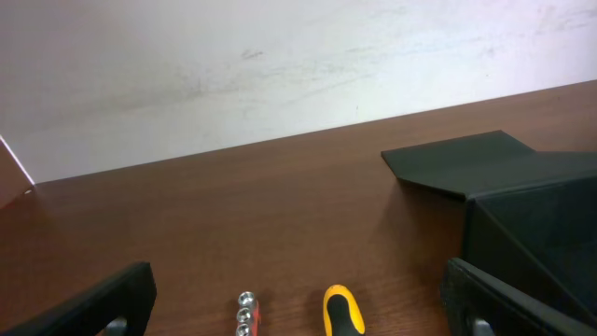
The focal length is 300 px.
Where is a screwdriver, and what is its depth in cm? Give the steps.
Pixel: (342, 318)
Endpoints: (324, 310), (359, 310)
Span in the image = 359 - 324 = 35 px
Actual span ~ 2.8 cm
Distance from the camera = focal length * actual span / span in the image = 300 * 2.8 / 35 = 24.0 cm
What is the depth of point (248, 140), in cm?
62.9
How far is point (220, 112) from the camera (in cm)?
59.6
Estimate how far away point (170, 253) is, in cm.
37.4
